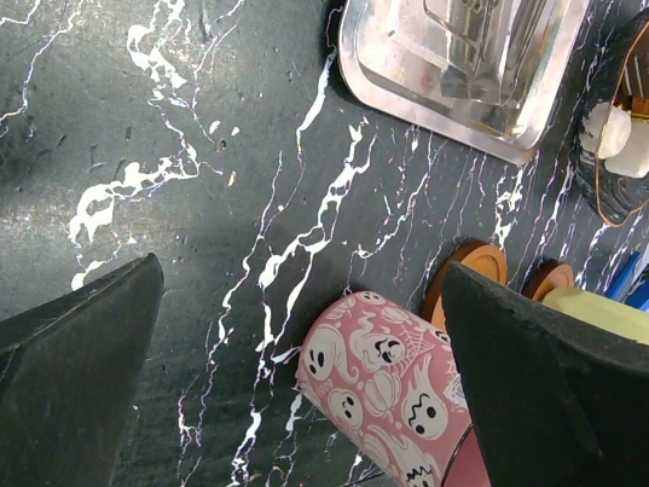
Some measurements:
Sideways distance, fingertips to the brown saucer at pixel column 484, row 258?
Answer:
Maybe 15.5 centimetres to the right.
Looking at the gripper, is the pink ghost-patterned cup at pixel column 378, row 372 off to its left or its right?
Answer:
Confirmed: right.
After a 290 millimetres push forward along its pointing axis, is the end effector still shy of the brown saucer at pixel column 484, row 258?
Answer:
no
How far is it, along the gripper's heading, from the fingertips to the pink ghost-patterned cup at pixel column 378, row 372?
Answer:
1.6 centimetres in the pointing direction.
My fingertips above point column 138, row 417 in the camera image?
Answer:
Yes.
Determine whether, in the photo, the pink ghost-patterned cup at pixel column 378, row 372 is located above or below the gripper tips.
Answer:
The pink ghost-patterned cup at pixel column 378, row 372 appears below the gripper tips in the photo.
